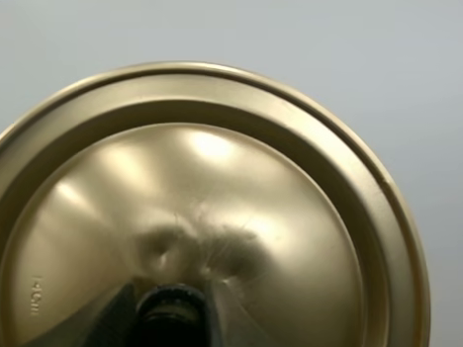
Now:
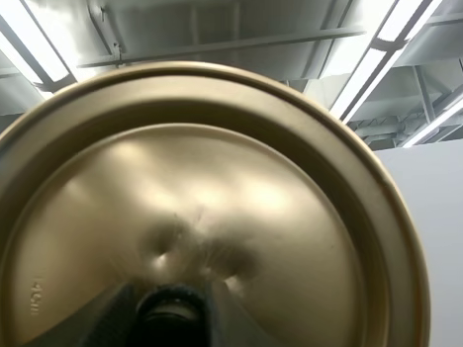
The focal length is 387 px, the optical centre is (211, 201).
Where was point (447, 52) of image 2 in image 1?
out of view
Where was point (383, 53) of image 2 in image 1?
out of view
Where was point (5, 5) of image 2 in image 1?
out of view
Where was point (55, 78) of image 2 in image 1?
out of view
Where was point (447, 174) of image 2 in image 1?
out of view
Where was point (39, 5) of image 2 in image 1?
out of view
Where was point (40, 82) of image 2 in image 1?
out of view
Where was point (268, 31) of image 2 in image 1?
out of view
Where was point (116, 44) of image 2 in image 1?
out of view
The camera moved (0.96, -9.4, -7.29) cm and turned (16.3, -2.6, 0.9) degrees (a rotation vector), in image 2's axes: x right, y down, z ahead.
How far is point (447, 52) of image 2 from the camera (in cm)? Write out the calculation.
Match in image 1: out of view, so can't triangulate
Depth by eye ≈ 289.6 cm
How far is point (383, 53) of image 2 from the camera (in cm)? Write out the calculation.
Match in image 1: out of view, so can't triangulate
Depth by eye ≈ 213.9 cm
